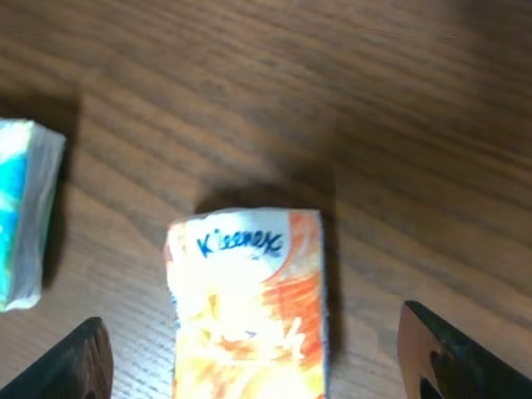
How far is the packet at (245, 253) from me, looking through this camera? 15.0 centimetres
